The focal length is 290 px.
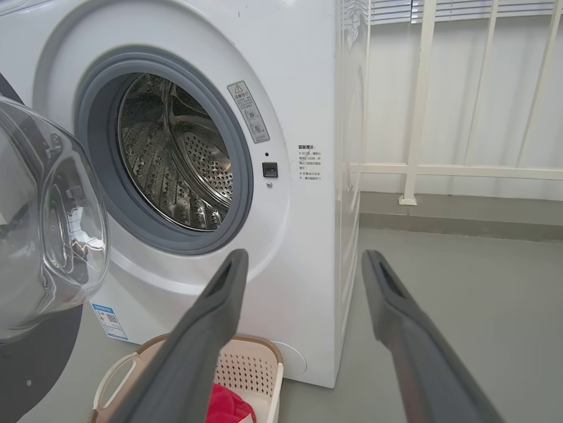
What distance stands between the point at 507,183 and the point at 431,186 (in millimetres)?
316

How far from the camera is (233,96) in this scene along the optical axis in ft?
1.326

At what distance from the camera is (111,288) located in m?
0.638

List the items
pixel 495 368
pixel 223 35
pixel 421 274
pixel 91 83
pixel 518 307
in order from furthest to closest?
pixel 421 274 > pixel 518 307 > pixel 495 368 > pixel 91 83 > pixel 223 35

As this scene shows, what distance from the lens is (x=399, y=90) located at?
1.253 meters

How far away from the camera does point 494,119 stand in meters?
1.163

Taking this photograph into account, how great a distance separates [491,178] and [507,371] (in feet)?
3.165

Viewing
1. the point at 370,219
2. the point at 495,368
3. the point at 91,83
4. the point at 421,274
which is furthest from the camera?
the point at 370,219

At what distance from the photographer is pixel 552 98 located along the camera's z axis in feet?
3.500

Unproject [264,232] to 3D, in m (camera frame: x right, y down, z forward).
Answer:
(-0.027, 0.035, 0.473)

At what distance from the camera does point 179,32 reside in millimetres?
391

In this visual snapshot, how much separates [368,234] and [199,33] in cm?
100.3

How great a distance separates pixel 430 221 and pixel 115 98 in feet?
3.694

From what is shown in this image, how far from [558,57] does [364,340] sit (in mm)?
1265

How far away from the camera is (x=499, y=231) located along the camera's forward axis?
1073 millimetres

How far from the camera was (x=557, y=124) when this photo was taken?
42.68 inches

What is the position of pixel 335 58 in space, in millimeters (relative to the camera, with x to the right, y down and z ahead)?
(61, -172, 335)

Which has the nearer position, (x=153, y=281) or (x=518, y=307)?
(x=153, y=281)

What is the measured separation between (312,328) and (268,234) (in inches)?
7.41

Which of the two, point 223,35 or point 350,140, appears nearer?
point 223,35

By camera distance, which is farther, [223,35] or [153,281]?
[153,281]

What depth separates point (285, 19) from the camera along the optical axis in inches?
13.12

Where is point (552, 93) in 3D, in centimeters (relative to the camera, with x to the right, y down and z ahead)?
(104.6, -45.8, 106.2)
